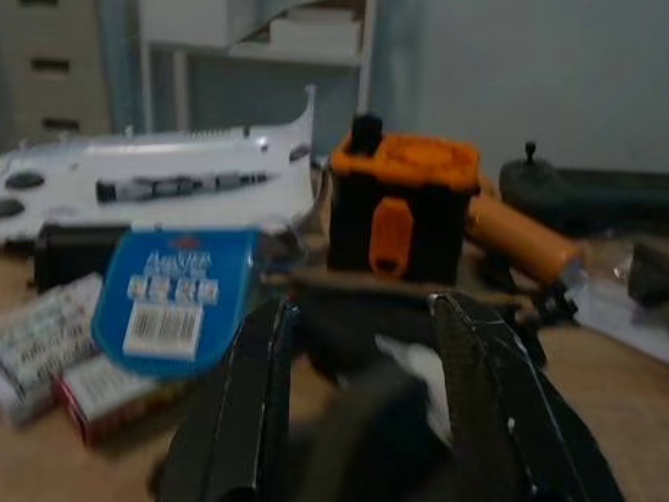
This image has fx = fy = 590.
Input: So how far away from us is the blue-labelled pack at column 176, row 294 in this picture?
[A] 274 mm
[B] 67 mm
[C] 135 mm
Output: A
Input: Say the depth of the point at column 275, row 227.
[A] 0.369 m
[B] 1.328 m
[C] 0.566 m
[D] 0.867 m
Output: A
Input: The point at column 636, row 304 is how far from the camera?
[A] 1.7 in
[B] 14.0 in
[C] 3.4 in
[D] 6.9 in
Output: B
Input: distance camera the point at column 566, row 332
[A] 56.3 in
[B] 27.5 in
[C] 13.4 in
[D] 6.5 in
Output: C
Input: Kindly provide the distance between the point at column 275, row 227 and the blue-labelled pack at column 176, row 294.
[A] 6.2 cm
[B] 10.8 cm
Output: B
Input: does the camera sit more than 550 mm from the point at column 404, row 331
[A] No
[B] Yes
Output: A
